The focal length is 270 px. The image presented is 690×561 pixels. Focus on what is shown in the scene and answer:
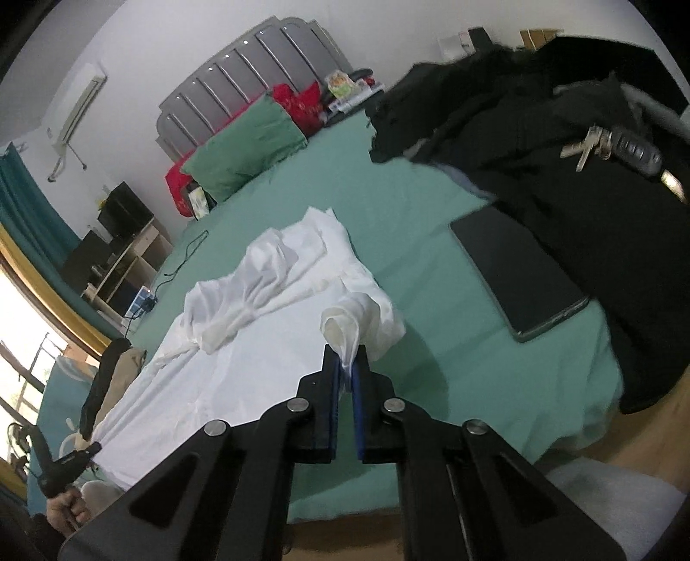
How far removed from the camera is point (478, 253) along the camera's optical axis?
0.744 ft

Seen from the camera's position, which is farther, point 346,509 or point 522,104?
point 522,104

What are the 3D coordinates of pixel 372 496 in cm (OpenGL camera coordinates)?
(2.0, -14.7, -14.3)

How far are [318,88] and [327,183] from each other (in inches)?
38.63

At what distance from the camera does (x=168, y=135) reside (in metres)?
1.45

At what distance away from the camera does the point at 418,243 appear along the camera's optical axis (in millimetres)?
289

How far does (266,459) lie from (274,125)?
131.0 centimetres

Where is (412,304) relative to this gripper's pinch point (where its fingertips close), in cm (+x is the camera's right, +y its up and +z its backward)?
(6.3, 2.0, -11.2)

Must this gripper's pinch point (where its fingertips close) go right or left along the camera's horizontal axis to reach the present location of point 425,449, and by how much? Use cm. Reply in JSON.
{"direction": "right", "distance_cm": 2.0}

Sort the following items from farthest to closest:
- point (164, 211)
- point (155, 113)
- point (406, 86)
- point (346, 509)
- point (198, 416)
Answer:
1. point (164, 211)
2. point (155, 113)
3. point (406, 86)
4. point (198, 416)
5. point (346, 509)

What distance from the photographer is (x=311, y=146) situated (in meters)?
1.01

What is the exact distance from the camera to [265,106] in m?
1.01

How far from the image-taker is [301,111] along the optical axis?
1.11m

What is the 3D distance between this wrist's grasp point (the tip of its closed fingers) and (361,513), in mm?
127

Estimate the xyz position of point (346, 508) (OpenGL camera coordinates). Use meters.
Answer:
(0.002, -0.163, -0.144)

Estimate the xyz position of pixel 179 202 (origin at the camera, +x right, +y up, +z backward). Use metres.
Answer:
(-1.055, 0.538, -1.406)

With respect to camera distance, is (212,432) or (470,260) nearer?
(212,432)

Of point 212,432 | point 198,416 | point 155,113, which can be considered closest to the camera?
point 212,432

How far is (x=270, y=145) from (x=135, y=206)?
56.04 inches

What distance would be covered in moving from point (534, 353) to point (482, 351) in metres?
0.04

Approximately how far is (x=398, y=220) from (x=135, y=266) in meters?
2.20

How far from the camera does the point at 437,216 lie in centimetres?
30.0

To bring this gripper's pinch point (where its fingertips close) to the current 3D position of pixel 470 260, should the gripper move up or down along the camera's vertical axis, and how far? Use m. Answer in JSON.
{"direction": "up", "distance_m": 0.061}

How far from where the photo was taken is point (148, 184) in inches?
65.36

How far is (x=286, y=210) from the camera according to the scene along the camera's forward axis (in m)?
0.59

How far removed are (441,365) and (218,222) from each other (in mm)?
1047

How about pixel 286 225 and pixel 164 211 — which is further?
pixel 164 211
